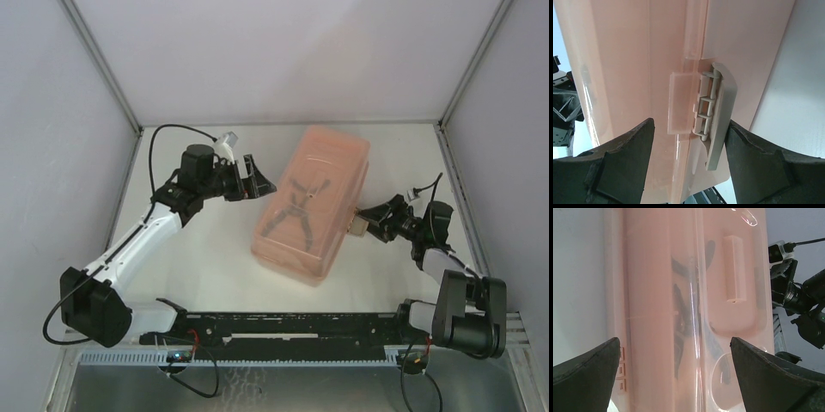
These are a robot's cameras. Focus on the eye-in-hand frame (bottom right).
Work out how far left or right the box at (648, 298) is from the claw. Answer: 3.0 centimeters left
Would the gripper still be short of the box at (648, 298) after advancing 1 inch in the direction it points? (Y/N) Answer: Y
